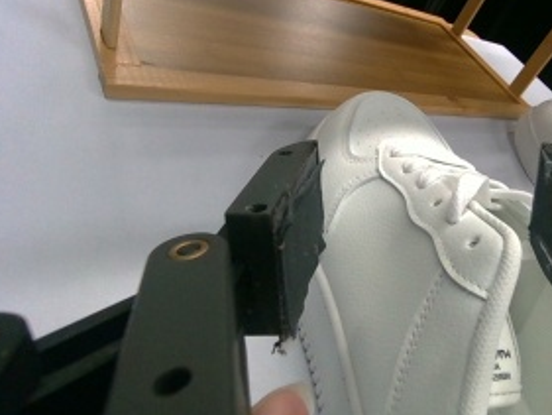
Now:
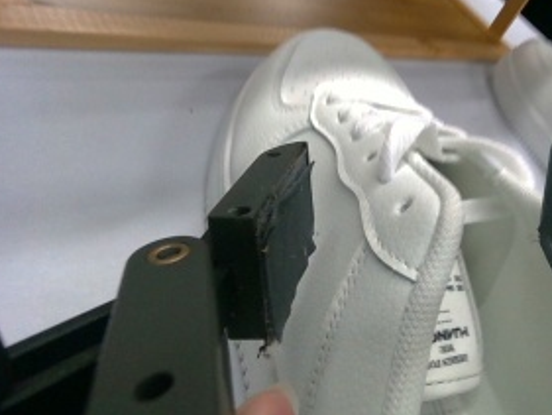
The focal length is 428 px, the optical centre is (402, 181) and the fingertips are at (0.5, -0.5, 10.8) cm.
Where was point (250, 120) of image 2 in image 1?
[323, 168]
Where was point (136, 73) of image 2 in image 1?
[218, 123]
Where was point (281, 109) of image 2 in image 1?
[351, 160]
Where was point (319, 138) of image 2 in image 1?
[388, 186]
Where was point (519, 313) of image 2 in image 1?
out of view
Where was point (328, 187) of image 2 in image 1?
[401, 226]
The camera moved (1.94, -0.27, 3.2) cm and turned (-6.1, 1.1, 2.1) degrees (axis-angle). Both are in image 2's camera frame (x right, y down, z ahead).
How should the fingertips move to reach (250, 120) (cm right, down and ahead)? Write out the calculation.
Match in image 1: (323, 168)
Lens distortion: small
With the camera's turn undone = (323, 168) rotated by (6.1, -1.1, -2.1) degrees = (312, 125)
Parallax in x = 312 − 250 = 62 px
Pixels from centre = 312 − 402 = -90 px
Depth = (focal length × move right − pixels from centre × move ahead) / parallax = (428 × 1.94 − (-90) × 3.2) / 62 = (830.32 − (-288)) / 62 = 1118.32 / 62 = 18.0 cm
Right of the camera = (x − centre x) × depth / focal length = (250 − 402) × 18.0 / 428 = -6.4 cm
Down from the camera = (y − centre y) × depth / focal length = (120 − 181) × 18.0 / 428 = -2.6 cm
From the fingertips = (right, down, depth) − fingertips = (-6.4, -2.6, 18.0) − (0.5, -0.5, 10.8) = (-6.9, -2.1, 7.2) cm
Would closing now pinch that exact spot? no
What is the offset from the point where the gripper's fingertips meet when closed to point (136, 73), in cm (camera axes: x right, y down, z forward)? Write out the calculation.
Match in image 1: (218, 123)
Lens distortion: small
With the camera's turn undone = (218, 123) rotated by (6.1, -1.1, -2.1) degrees = (202, 82)
Parallax in x = 202 − 136 = 66 px
Pixels from centre = 202 − 402 = -200 px
Depth = (focal length × move right − pixels from centre × move ahead) / parallax = (428 × 1.94 − (-200) × 3.2) / 66 = (830.32 − (-640)) / 66 = 1470.32 / 66 = 22.3 cm
Right of the camera ≈ -14.0 cm
Down from the camera ≈ -5.7 cm
From the fingertips = (right, down, depth) − fingertips = (-14.0, -5.7, 22.3) − (0.5, -0.5, 10.8) = (-14.5, -5.2, 11.5) cm
Would closing now pinch that exact spot? no
